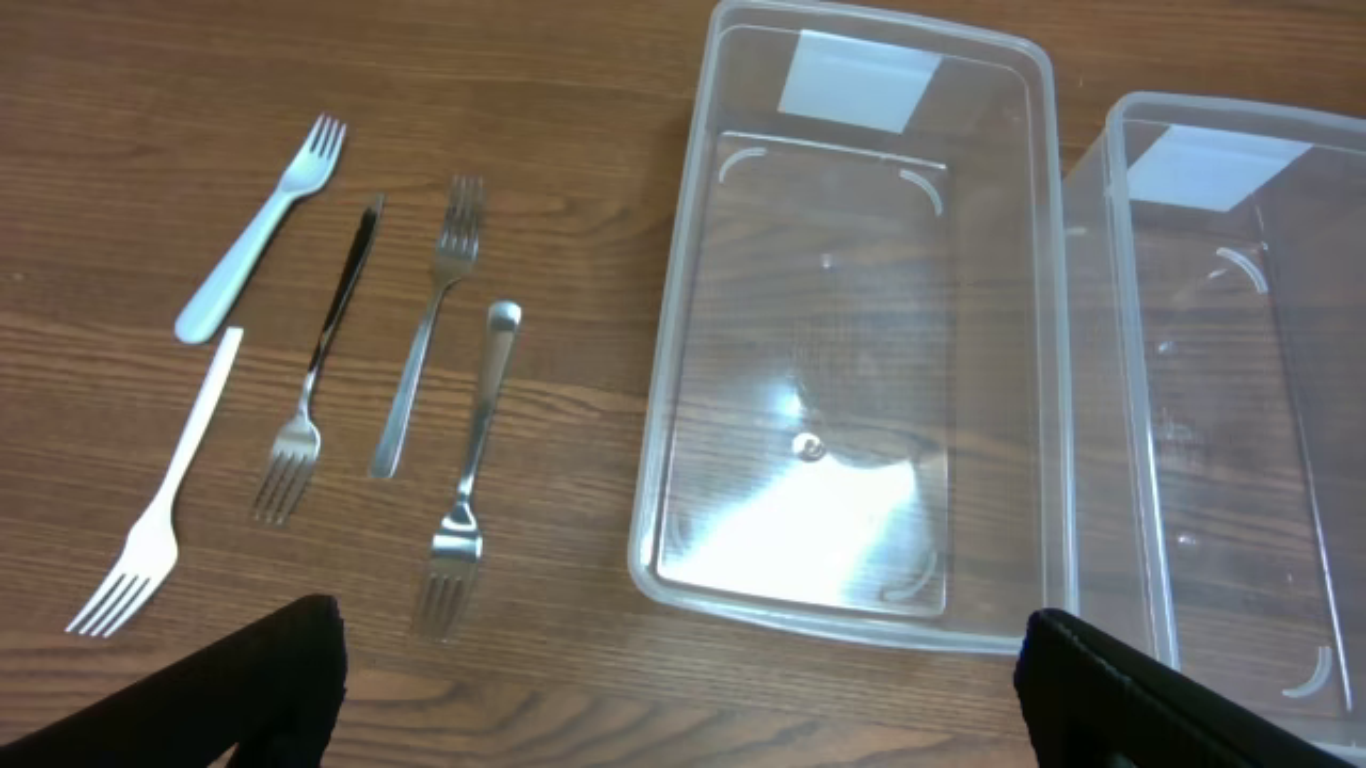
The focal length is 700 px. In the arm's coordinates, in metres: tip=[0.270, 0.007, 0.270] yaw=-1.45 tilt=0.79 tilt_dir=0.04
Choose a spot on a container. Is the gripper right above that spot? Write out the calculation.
Container: pixel (856, 513)
Spot straight below the gripper: (640, 627)
Gap right in the image ≈ 0.118 m
Gap up in the image ≈ 0.061 m
Image right, in the arm's axes = (cos(yaw), sin(yaw)) = (cos(-1.45), sin(-1.45)) = (0.121, -0.993)
Image up, in the arm's axes = (-sin(yaw), cos(yaw)) = (0.993, 0.121)
Move = gap right · image right + gap up · image up = 0.118 · (0.121, -0.993) + 0.061 · (0.993, 0.121) = (0.075, -0.110) m
New position = tip + move = (0.270, 0.007) + (0.075, -0.110) = (0.345, -0.103) m
Length of the move = √(0.075² + (-0.110)²) = 0.133 m
Lined up (within 0.02 m)? 0.133 ≥ 0.02, so no
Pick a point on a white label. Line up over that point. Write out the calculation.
White label: pixel (856, 77)
Spot straight below the gripper: (640, 627)
Gap right in the image ≈ 0.117 m
Gap up in the image ≈ 0.304 m
Image right, in the arm's axes = (cos(yaw), sin(yaw)) = (cos(-1.45), sin(-1.45)) = (0.121, -0.993)
Image up, in the arm's axes = (-sin(yaw), cos(yaw)) = (0.993, 0.121)
Move = gap right · image right + gap up · image up = 0.117 · (0.121, -0.993) + 0.304 · (0.993, 0.121) = (0.316, -0.079) m
New position = tip + move = (0.270, 0.007) + (0.316, -0.079) = (0.586, -0.072) m
Length of the move = √(0.316² + (-0.079)²) = 0.326 m
Already lined up (within 0.02 m)? 0.326 ≥ 0.02, so no
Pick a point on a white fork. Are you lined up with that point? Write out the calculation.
White fork: pixel (306, 178)
Spot straight below the gripper: (640, 627)
Gap right in the image ≈ -0.211 m
Gap up in the image ≈ 0.258 m
Image right, in the arm's axes = (cos(yaw), sin(yaw)) = (cos(-1.45), sin(-1.45)) = (0.121, -0.993)
Image up, in the arm's axes = (-sin(yaw), cos(yaw)) = (0.993, 0.121)
Move = gap right · image right + gap up · image up = -0.211 · (0.121, -0.993) + 0.258 · (0.993, 0.121) = (0.231, 0.241) m
New position = tip + move = (0.270, 0.007) + (0.231, 0.241) = (0.501, 0.248) m
Length of the move = √(0.231² + 0.241²) = 0.334 m
Lined up (within 0.02 m)? 0.334 ≥ 0.02, so no
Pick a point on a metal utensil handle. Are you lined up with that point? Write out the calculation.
Metal utensil handle: pixel (504, 312)
Spot straight below the gripper: (640, 627)
Gap right in the image ≈ -0.084 m
Gap up in the image ≈ 0.174 m
Image right, in the arm's axes = (cos(yaw), sin(yaw)) = (cos(-1.45), sin(-1.45)) = (0.121, -0.993)
Image up, in the arm's axes = (-sin(yaw), cos(yaw)) = (0.993, 0.121)
Move = gap right · image right + gap up · image up = -0.084 · (0.121, -0.993) + 0.174 · (0.993, 0.121) = (0.163, 0.104) m
New position = tip + move = (0.270, 0.007) + (0.163, 0.104) = (0.433, 0.111) m
Length of the move = √(0.163² + 0.104²) = 0.193 m
Lined up (within 0.02 m)? 0.193 ≥ 0.02, so no
